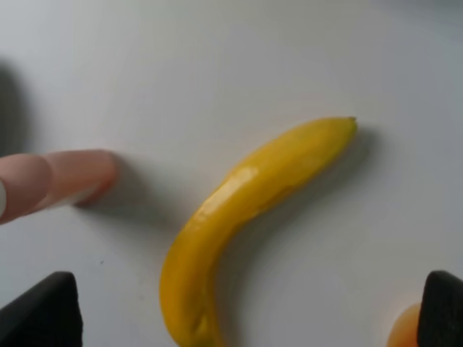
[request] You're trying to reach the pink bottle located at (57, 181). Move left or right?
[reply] left
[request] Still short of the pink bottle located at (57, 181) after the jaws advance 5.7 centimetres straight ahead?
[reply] Yep.
